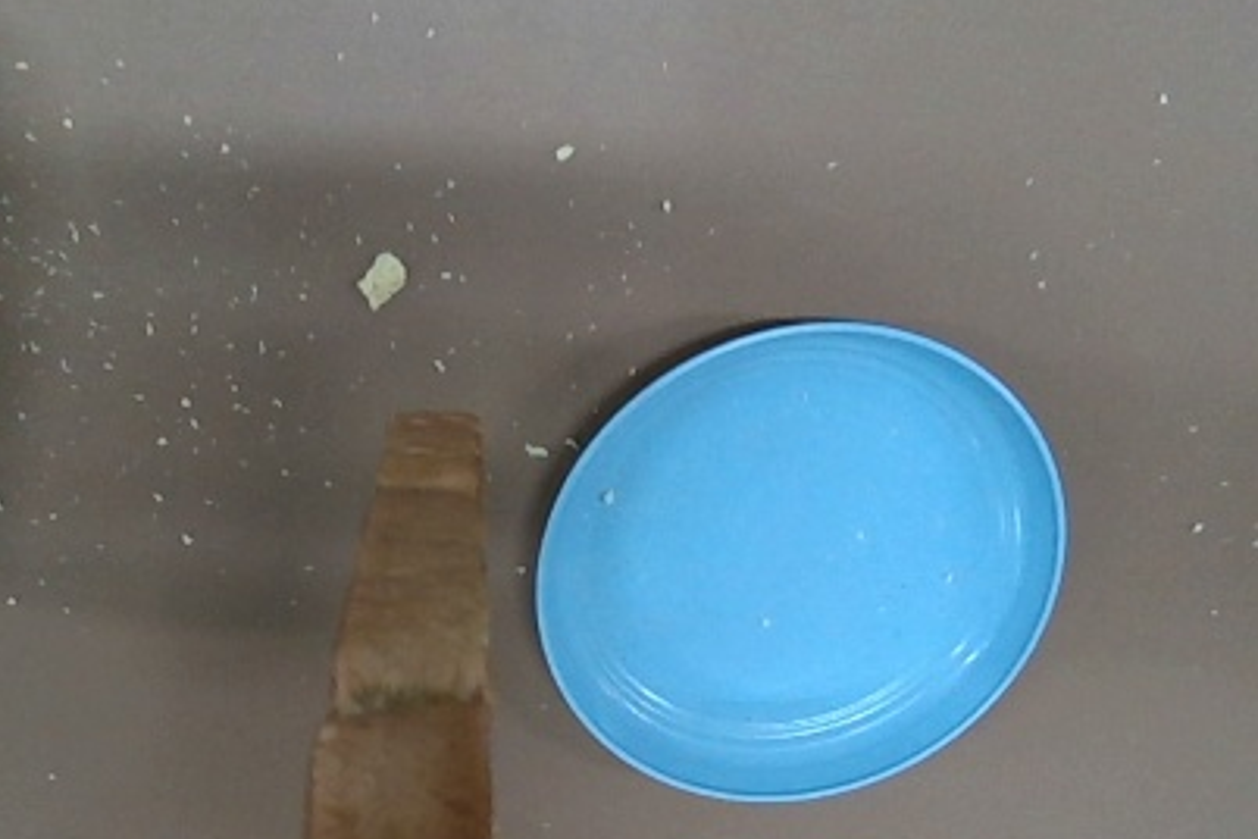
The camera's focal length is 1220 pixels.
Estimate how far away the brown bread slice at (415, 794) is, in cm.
11.7
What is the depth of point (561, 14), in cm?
38.8
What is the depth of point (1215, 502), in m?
0.470
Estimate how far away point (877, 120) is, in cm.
40.6
